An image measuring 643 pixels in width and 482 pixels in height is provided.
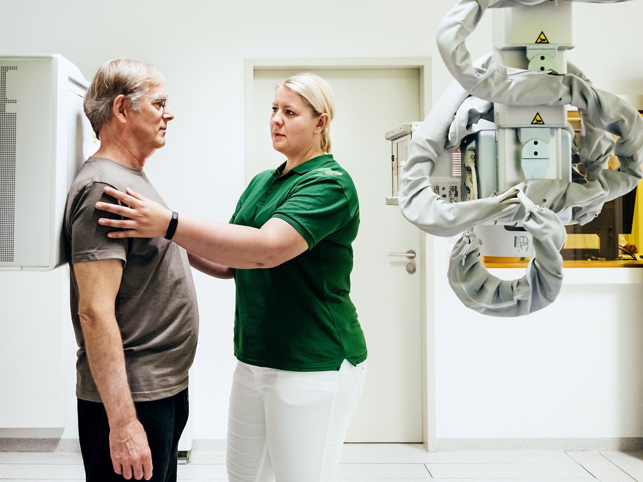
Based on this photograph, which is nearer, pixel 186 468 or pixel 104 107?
pixel 104 107

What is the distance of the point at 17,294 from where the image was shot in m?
2.79

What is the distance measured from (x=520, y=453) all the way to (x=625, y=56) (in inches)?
83.3

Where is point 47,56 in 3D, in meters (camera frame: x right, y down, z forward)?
(-0.58, -0.39, 1.17)

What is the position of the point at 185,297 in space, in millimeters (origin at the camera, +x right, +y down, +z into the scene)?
(-319, 132, 1297)

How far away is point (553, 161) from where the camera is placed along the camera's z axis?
0.78 metres

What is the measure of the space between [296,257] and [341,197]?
0.60ft

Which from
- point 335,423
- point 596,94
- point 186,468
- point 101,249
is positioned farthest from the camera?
point 186,468

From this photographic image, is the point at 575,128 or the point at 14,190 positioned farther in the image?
the point at 575,128

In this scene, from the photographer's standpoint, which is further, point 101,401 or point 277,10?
point 277,10

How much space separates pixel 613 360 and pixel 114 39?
3.06 m

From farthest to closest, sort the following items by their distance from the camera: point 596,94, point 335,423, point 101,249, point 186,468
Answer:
point 186,468 → point 335,423 → point 101,249 → point 596,94

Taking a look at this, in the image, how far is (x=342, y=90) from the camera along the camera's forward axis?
2945mm

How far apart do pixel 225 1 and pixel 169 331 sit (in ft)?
7.03

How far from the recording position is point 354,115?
116 inches

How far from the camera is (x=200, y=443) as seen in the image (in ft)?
9.43

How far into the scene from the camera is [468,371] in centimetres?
291

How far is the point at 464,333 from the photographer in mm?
2900

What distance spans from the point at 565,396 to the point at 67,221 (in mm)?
2646

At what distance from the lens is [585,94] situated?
772 mm

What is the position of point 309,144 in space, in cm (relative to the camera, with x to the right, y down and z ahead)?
(-3, -26, 147)

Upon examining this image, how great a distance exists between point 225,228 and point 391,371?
6.66ft

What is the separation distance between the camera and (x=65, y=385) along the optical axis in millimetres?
2811
